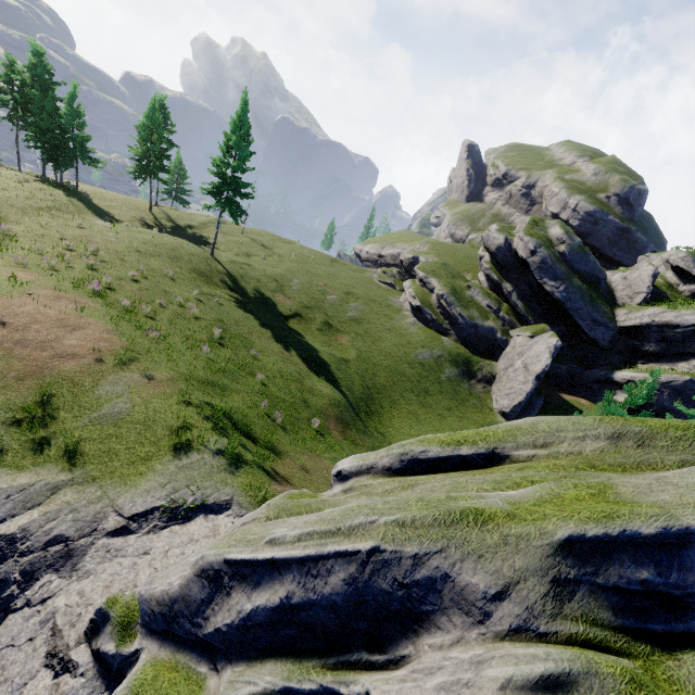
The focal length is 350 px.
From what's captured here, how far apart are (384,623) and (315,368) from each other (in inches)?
953

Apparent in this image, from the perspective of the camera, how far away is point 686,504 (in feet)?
11.8

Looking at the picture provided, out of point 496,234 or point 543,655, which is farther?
point 496,234

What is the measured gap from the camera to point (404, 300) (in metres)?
45.9

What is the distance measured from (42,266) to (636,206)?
251 ft

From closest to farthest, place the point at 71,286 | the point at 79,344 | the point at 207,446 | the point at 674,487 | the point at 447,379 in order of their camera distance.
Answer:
the point at 674,487, the point at 207,446, the point at 79,344, the point at 71,286, the point at 447,379

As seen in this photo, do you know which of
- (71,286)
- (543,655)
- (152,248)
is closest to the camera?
(543,655)

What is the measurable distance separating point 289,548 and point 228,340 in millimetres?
20529

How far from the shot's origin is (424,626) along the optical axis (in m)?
4.10

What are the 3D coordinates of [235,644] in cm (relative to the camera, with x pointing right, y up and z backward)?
(-169, -447, -523)

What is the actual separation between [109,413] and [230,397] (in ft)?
18.0

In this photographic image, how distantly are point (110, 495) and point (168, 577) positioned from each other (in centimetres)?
568

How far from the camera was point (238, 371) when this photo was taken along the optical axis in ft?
66.9

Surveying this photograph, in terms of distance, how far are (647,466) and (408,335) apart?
34.7 m

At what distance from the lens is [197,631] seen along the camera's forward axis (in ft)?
18.3

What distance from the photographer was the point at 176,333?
69.3ft

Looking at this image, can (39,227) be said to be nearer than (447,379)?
Yes

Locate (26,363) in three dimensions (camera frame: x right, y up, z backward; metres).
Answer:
(-12.31, -0.60, -13.34)

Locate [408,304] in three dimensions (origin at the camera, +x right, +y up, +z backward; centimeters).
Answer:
(789, 552, -4469)

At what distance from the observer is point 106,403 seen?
12742mm

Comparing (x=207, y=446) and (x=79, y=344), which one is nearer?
(x=207, y=446)

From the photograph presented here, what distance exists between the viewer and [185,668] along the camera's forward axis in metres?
5.60

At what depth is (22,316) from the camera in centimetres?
1530
